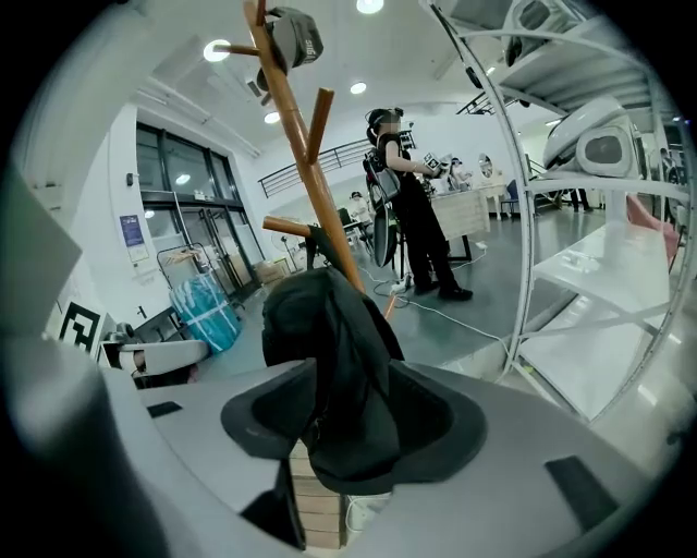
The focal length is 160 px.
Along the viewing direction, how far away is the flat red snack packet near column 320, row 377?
No flat red snack packet in view, so I can't say.

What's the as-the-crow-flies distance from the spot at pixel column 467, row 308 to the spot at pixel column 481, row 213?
1.01 m

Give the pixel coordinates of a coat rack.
column 306, row 154

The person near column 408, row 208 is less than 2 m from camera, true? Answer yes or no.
yes

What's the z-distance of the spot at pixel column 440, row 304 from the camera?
1.15 m

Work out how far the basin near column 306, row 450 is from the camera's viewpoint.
I can't answer that: there isn't a basin in the photo.

